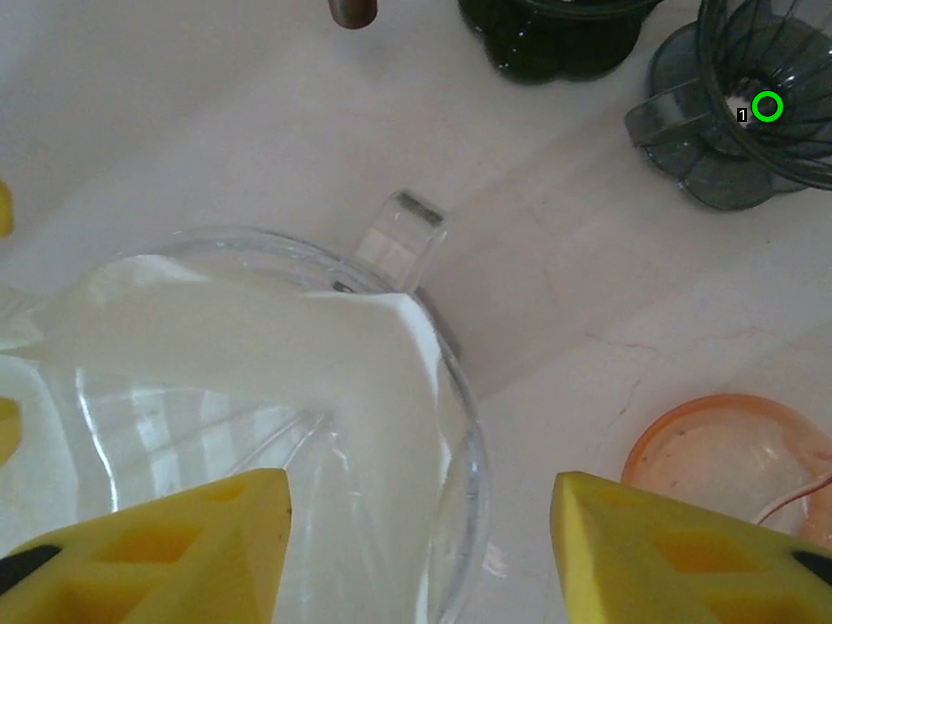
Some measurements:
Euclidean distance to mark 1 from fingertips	10.1 in
